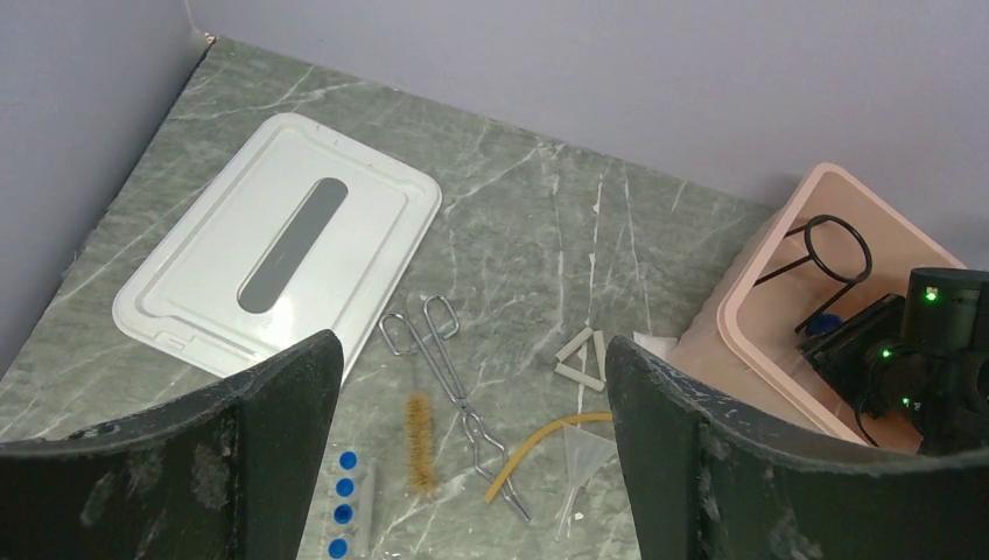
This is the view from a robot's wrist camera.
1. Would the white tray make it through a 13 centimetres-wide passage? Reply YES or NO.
NO
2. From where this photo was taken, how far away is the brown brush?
approx. 48.0 centimetres
